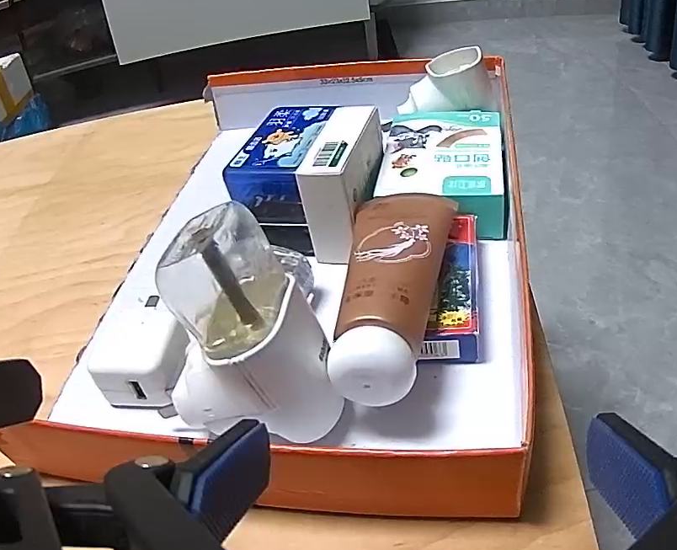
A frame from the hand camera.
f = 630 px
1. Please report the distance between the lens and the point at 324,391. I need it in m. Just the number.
0.236
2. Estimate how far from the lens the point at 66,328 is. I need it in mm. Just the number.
343
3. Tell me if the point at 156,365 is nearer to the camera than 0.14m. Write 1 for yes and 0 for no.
0
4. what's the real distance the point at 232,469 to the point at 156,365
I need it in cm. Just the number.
16.8
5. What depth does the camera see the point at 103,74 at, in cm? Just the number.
175.7
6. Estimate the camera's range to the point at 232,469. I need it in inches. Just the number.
4.3
